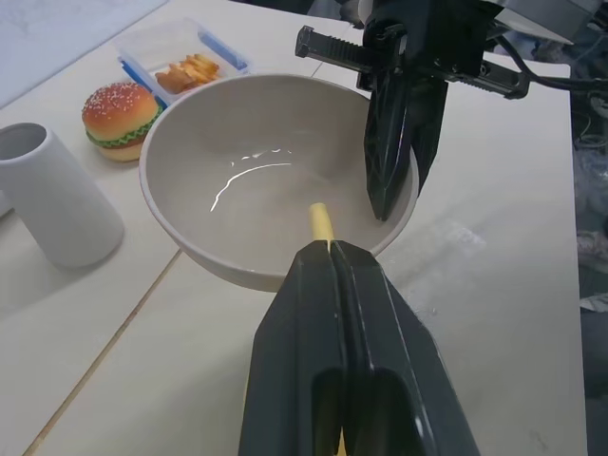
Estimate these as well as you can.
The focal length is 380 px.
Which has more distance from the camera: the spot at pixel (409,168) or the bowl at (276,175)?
bowl at (276,175)
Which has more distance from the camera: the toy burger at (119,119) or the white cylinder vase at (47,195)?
toy burger
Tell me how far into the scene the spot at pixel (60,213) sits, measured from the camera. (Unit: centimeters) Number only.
30
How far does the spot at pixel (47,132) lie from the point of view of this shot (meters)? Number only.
0.28
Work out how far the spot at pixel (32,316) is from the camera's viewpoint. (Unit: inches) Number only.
12
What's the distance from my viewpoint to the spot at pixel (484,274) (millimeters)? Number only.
346
